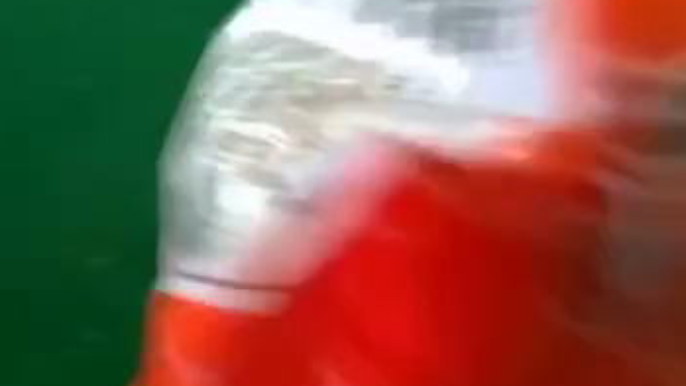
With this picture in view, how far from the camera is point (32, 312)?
0.326 feet

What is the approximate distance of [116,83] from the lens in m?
0.102

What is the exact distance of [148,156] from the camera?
0.343 feet

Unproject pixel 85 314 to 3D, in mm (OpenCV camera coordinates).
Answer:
(-38, 19, 102)

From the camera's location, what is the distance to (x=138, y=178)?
104 mm

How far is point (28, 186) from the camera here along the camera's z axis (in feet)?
0.322

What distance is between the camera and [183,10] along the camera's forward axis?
0.105 m

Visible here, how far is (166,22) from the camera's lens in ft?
0.342

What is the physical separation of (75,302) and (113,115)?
0.029 metres

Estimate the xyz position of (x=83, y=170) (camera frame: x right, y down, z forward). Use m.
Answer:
(-0.038, -0.003, 0.101)

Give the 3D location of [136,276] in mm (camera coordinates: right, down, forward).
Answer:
(-32, 13, 105)

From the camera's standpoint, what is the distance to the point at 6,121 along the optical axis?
0.317 ft

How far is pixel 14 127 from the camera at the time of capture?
0.097 metres

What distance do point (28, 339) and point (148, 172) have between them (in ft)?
0.098
